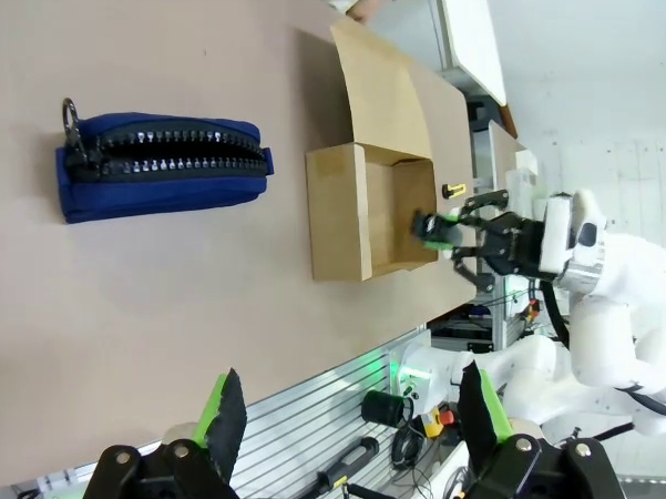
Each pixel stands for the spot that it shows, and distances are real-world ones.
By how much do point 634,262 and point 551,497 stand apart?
1.510 feet

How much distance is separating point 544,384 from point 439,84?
76.9cm

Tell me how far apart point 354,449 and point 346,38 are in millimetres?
843

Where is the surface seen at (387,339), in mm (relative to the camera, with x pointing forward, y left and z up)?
(723, -100, -166)

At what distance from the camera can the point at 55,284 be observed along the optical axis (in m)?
0.301

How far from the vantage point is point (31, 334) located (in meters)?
0.279

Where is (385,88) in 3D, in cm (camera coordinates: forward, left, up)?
(58.9, -8.2, 25.2)

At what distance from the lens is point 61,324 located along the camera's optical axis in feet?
0.995

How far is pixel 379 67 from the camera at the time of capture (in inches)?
23.24

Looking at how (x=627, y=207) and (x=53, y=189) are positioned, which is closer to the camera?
(x=53, y=189)

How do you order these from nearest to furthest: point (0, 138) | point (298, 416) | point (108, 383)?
1. point (0, 138)
2. point (108, 383)
3. point (298, 416)

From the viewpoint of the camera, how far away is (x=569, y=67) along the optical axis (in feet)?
8.393

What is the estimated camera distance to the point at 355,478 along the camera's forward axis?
0.875 meters

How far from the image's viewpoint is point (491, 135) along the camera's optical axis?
178.6 cm

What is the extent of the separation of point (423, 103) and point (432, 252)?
0.374 metres

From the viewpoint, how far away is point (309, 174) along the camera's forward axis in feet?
1.832

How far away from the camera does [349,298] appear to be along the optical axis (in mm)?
635

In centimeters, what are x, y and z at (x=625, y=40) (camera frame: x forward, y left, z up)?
(198.5, -204.8, 147.0)

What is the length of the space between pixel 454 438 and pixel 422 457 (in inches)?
5.23

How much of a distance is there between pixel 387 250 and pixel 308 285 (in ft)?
0.694

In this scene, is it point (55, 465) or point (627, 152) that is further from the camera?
point (627, 152)

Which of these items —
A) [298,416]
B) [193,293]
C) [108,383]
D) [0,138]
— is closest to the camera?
[0,138]
